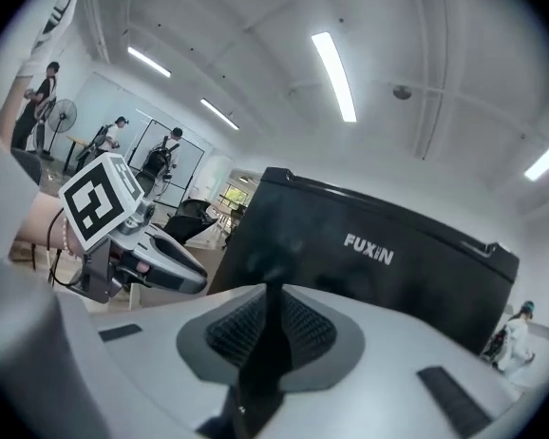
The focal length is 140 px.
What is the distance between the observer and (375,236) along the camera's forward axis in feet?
0.440

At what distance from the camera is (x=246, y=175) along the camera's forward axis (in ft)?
16.935

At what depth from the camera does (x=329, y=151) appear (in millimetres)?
3177

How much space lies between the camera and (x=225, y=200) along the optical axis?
537.1 cm

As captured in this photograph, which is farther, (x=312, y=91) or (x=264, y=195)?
(x=312, y=91)

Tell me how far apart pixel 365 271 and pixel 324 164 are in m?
3.540

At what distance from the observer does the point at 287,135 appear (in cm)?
409.6

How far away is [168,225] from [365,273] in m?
1.155

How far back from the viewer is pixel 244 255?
23.1cm

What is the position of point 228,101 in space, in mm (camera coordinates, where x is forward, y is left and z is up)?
(3443, 1388, 3546)

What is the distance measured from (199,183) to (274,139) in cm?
317.4

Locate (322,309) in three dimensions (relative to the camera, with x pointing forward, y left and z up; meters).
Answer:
(0.070, -0.026, -0.050)

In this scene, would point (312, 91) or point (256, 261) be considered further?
point (312, 91)

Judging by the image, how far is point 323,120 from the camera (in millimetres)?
2912

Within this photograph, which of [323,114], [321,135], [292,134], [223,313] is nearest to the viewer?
[223,313]

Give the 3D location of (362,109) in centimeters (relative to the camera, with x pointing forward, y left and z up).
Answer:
(204.2, -166.5, 206.0)

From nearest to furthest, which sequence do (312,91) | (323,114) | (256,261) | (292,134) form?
(256,261)
(312,91)
(323,114)
(292,134)

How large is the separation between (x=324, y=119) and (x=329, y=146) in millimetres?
678

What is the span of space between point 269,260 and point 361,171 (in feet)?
10.712

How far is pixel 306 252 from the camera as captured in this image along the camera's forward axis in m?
0.173

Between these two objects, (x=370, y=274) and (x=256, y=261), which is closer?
(x=370, y=274)

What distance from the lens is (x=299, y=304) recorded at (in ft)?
0.278

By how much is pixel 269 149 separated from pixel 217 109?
2.003 meters
